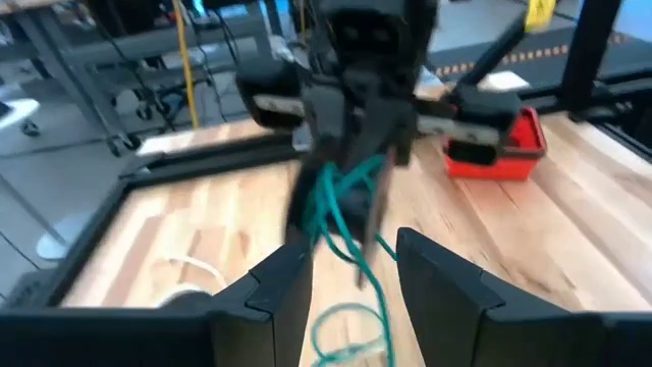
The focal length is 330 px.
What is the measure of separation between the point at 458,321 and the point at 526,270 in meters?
0.30

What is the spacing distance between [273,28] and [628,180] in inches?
86.66

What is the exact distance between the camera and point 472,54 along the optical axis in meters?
2.62

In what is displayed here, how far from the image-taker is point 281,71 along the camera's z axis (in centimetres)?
22.6

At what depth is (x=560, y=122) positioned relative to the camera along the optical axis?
0.50 meters

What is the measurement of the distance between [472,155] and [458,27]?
3.54 m

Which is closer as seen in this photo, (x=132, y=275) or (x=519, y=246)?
(x=519, y=246)

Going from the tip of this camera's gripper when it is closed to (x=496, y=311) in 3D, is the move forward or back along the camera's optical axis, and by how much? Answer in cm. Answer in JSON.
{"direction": "back", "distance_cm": 5.3}

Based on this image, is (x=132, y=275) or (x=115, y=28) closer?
(x=132, y=275)

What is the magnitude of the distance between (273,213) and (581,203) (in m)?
0.37

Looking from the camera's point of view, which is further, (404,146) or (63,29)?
(63,29)

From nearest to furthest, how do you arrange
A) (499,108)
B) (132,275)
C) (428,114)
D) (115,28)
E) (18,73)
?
1. (499,108)
2. (428,114)
3. (132,275)
4. (115,28)
5. (18,73)

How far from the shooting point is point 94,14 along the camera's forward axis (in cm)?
198.6

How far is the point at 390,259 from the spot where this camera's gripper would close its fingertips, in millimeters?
257

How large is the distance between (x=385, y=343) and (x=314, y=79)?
22.5 centimetres

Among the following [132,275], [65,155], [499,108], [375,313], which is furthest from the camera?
[65,155]

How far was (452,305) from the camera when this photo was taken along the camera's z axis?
0.07m

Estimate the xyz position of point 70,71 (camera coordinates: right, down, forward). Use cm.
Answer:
(-152.5, -67.9, 192.9)

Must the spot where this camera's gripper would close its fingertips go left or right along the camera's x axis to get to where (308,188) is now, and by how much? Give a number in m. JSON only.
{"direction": "left", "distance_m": 0.019}

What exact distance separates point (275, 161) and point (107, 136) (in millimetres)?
2205

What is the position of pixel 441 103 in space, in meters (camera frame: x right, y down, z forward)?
(0.070, -0.052, 0.204)

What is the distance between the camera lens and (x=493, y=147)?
0.707 feet

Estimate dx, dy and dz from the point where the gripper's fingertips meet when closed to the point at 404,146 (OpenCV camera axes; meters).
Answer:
(0.039, -0.045, 0.103)

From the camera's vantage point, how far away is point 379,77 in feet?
0.68

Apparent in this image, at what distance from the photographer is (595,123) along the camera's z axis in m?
0.48

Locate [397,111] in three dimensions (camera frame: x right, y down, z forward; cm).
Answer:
(4.0, -4.4, 19.2)

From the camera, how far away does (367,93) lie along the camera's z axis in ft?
0.69
